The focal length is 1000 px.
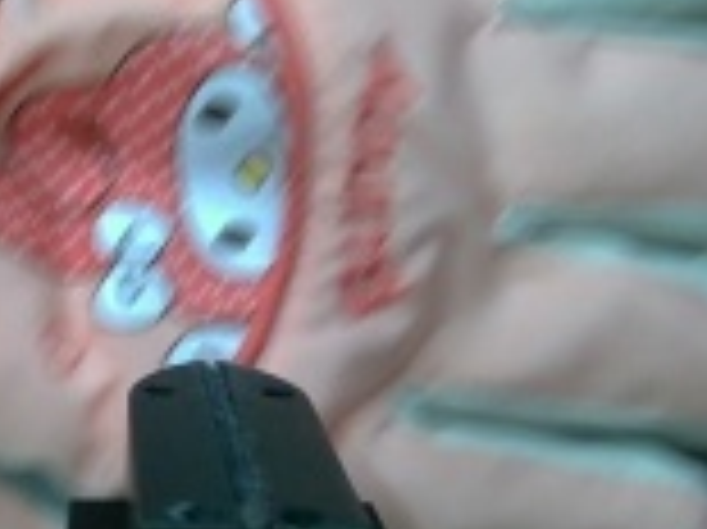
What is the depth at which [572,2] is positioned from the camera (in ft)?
0.491

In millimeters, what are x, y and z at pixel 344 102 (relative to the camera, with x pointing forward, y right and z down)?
(133, -2, -21)

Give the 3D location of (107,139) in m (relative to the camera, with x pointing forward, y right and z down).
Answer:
(0.132, -0.033, -0.017)

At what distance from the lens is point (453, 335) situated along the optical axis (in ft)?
0.470

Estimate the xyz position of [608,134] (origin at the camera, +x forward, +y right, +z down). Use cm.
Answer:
(14.8, 3.3, -1.7)

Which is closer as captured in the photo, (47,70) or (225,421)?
(225,421)

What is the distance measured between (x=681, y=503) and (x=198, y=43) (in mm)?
92

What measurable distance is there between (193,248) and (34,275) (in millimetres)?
22

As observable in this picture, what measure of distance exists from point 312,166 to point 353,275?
0.60 inches

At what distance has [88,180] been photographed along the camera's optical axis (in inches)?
5.21

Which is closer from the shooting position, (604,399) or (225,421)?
(225,421)

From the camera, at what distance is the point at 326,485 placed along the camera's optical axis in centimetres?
8.1

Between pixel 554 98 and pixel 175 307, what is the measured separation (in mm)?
58

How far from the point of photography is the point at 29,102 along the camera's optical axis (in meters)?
0.131

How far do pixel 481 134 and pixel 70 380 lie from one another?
64 mm

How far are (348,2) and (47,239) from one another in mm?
50

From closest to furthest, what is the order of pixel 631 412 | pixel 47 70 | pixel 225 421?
pixel 225 421 < pixel 47 70 < pixel 631 412

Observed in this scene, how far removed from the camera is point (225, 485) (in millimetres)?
80

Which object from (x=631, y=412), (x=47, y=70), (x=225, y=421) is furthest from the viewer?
(x=631, y=412)

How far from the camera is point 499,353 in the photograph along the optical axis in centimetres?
14.4

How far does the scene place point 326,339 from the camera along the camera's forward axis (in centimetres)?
13.5

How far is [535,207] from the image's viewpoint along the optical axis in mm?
146

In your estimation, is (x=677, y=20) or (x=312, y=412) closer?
(x=312, y=412)
